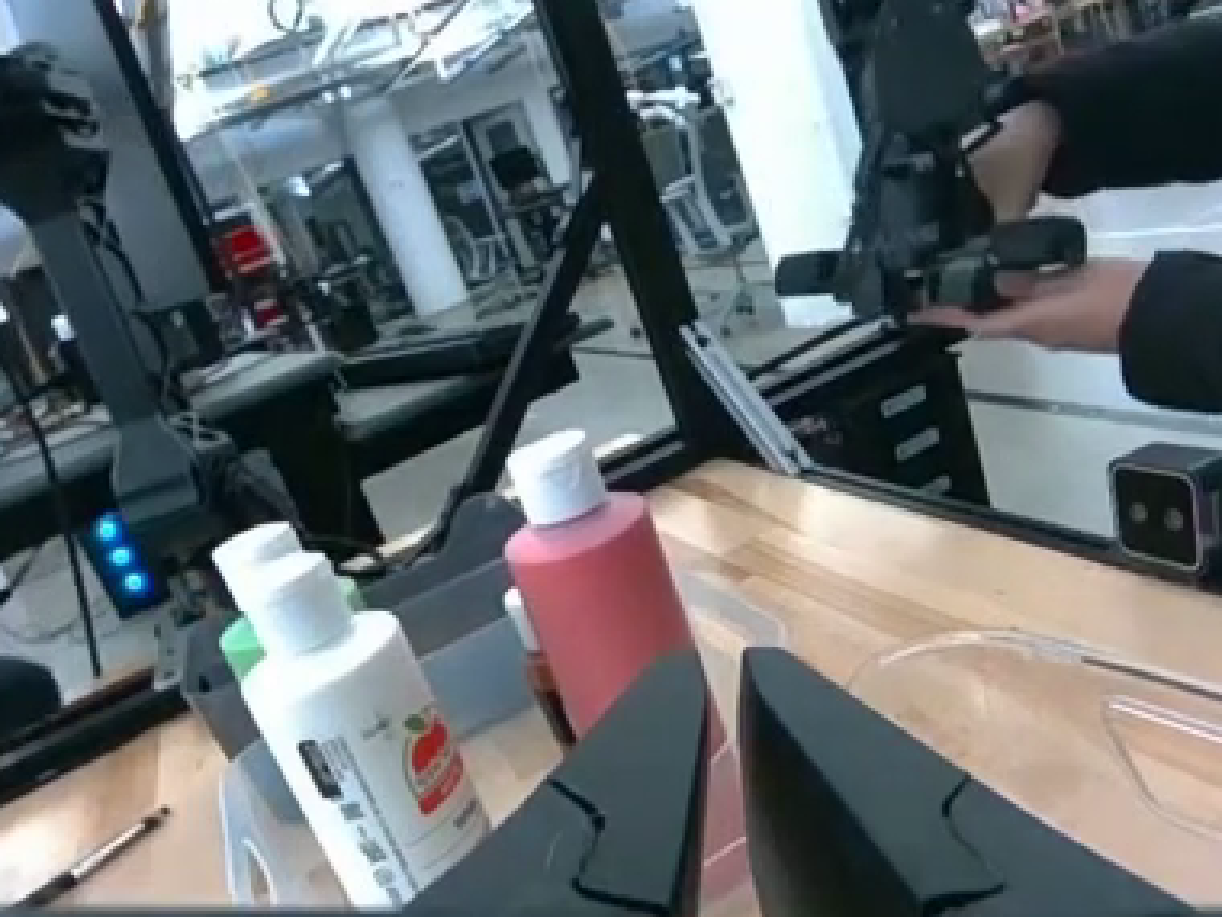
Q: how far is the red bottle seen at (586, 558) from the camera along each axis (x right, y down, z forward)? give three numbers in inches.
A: (-0.5, 0.6, 12.5)
